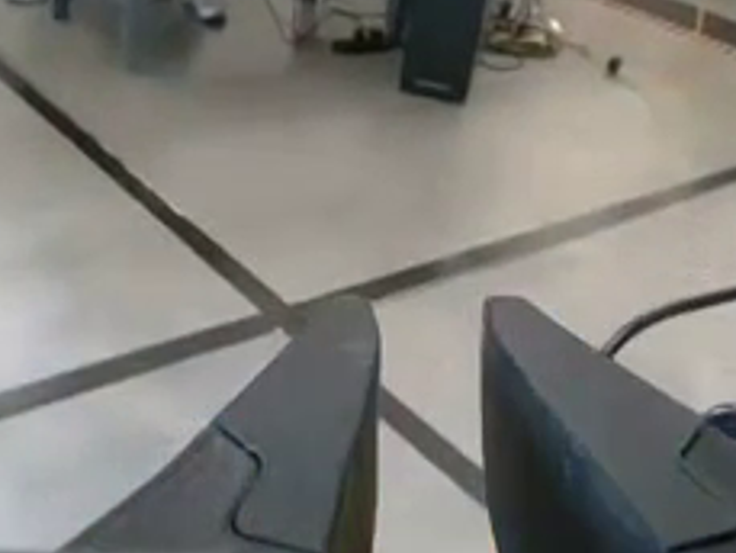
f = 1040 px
(1) how far is the surface at [59, 249] from the surface at [197, 303] in real life
a) 21cm b) 39cm
Solution: b
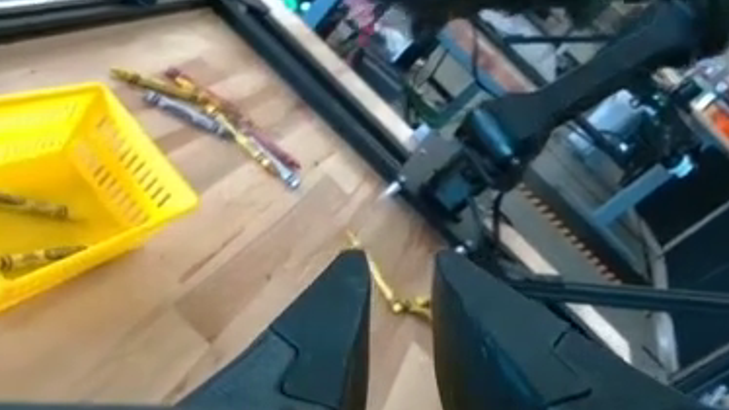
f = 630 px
(2) how far is the surface at [119, 26] from the surface at [119, 393] in real life
a) 37cm b) 25cm
Solution: a
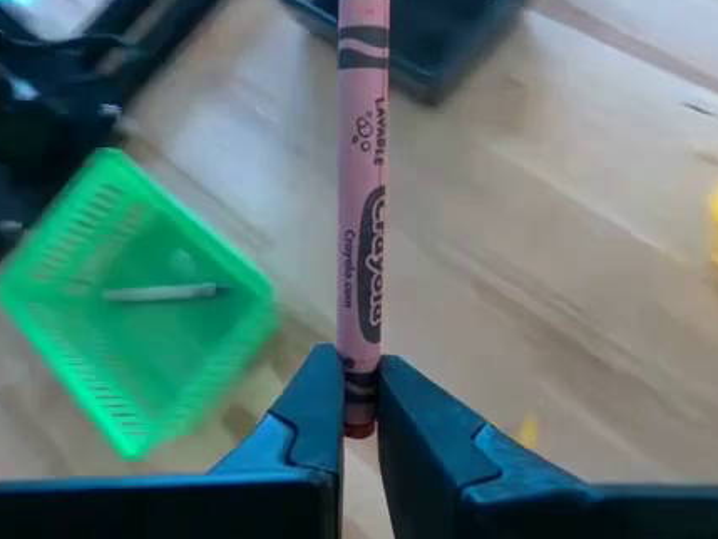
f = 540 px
(3) how far is the surface at [447, 364] from the surface at [206, 41] in real life
a) 52cm b) 90cm c) 30cm d) 17cm
Solution: c
